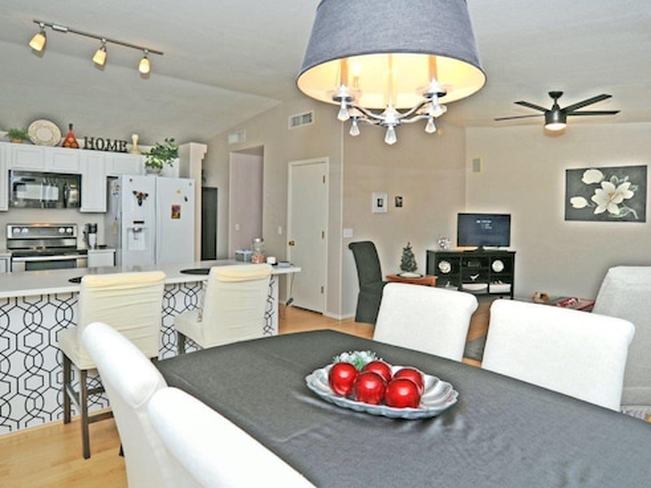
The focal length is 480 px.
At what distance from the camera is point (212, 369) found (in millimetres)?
1679

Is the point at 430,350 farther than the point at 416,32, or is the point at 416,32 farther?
the point at 430,350

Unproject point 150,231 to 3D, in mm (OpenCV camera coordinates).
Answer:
(-2160, -155, 5942)

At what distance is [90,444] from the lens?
8.67 feet

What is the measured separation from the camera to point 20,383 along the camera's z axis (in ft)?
9.12

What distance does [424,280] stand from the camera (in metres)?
5.89

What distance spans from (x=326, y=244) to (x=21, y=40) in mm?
3847

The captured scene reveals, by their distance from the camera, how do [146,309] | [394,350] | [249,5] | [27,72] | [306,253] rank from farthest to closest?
[306,253] > [27,72] > [249,5] > [146,309] > [394,350]

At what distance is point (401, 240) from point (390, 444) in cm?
556

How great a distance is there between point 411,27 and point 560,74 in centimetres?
384

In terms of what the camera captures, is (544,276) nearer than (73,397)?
No

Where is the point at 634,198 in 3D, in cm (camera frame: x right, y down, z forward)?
(389, -58, 615)

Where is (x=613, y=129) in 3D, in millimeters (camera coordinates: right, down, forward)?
(3669, -1463, 6223)

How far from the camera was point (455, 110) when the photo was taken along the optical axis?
627 centimetres

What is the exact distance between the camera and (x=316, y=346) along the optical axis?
1965mm

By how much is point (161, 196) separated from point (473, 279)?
14.4 feet

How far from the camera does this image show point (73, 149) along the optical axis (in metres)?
5.77

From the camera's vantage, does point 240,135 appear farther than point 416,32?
Yes

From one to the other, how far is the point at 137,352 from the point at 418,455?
0.68 metres

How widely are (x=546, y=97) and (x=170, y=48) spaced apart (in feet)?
12.7

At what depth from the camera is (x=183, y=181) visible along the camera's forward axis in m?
6.23

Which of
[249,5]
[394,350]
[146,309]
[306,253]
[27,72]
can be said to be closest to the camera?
[394,350]

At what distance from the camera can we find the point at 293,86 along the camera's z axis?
5.65 m
